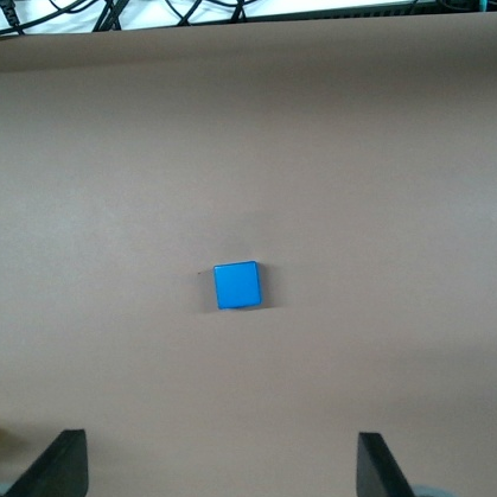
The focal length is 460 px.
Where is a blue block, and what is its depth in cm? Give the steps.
Location: (237, 286)
Endpoints: (236, 262), (240, 309)
Size in pixels = sqrt((240 - 236)^2 + (309 - 262)^2) = 47 px
True size: about 5.4 cm
Distance from the camera = focal length * true size / size in pixels = 460 * 5.4 / 47 = 52.9 cm
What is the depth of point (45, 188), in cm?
57.9
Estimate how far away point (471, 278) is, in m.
0.560
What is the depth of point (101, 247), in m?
0.577
